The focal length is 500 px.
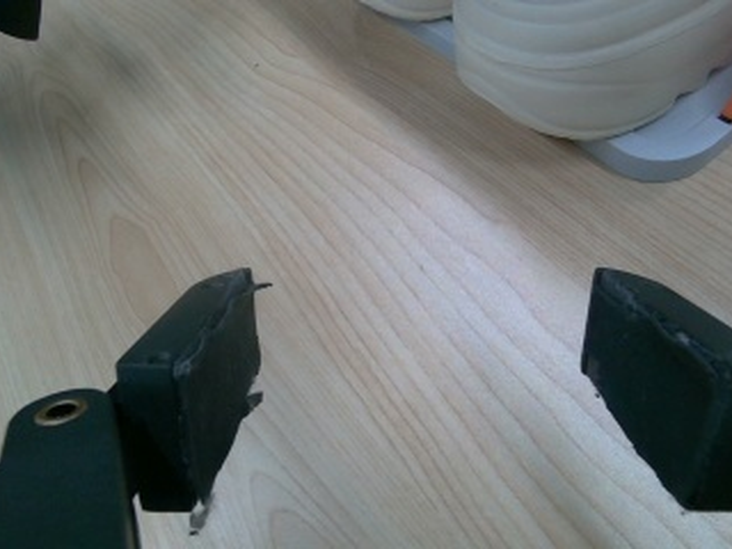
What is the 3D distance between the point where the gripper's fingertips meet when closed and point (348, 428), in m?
0.078

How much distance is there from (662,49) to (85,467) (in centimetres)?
17.8

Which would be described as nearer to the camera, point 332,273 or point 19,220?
point 332,273

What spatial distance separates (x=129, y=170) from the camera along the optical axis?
10.73 inches

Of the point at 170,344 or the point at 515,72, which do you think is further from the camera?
the point at 515,72

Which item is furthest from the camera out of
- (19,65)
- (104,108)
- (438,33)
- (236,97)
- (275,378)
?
(19,65)

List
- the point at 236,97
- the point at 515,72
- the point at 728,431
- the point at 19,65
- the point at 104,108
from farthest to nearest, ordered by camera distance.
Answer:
1. the point at 19,65
2. the point at 104,108
3. the point at 236,97
4. the point at 515,72
5. the point at 728,431

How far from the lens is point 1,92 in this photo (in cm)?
35.3

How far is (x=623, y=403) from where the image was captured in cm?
8.6

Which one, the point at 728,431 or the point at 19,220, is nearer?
the point at 728,431

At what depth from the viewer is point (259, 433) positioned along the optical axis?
0.599ft

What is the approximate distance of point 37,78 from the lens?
346 mm

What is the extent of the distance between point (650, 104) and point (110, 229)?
247 millimetres

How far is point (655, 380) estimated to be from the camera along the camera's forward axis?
7.7 cm

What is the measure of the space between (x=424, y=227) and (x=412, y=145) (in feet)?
0.144

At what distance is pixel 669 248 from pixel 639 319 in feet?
0.348

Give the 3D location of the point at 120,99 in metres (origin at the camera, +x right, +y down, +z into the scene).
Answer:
(-0.149, -0.107, 0.305)

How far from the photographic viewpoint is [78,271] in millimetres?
250

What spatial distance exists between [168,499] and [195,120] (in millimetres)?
243

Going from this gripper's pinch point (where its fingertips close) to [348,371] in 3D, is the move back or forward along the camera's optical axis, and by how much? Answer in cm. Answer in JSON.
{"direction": "forward", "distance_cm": 7.1}

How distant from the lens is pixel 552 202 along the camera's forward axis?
0.615 feet

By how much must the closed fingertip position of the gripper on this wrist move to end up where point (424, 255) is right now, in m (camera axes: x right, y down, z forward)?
(0.011, -0.016, 0.082)

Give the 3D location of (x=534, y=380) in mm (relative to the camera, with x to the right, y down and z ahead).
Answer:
(55, 35, 161)

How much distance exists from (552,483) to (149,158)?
24.8 cm

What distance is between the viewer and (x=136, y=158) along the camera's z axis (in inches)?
10.84

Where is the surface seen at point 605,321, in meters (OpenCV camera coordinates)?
(0.044, 0.009, 0.090)

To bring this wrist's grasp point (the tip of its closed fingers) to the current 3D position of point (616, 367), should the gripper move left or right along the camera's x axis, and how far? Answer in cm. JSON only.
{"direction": "right", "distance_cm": 3.3}
